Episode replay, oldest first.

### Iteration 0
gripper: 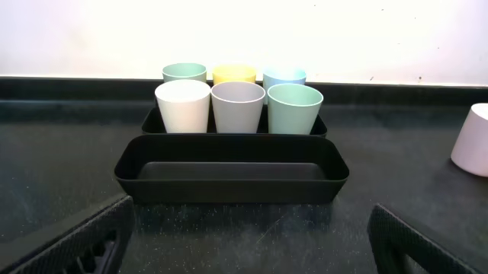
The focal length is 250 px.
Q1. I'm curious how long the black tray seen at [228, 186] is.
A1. 0.276 metres


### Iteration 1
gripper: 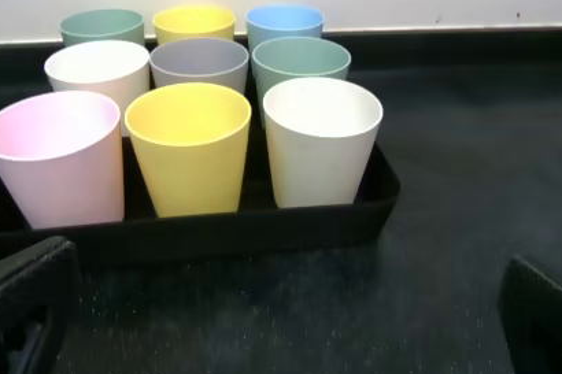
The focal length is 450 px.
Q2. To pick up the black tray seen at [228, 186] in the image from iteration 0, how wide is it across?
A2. 0.090 metres

